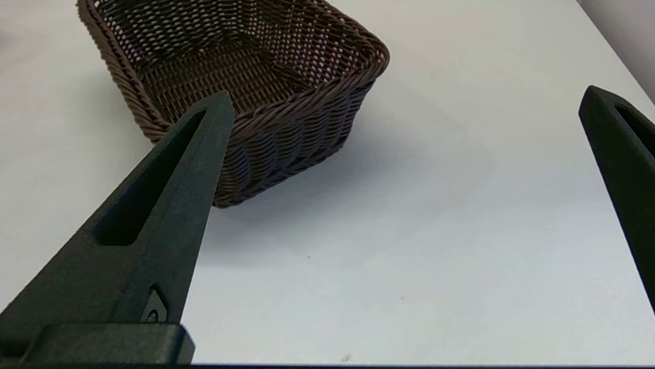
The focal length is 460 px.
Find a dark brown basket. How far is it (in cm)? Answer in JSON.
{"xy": [205, 29], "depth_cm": 53.8}
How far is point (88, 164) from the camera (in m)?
0.416
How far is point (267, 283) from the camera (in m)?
0.325
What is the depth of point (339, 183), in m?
0.399
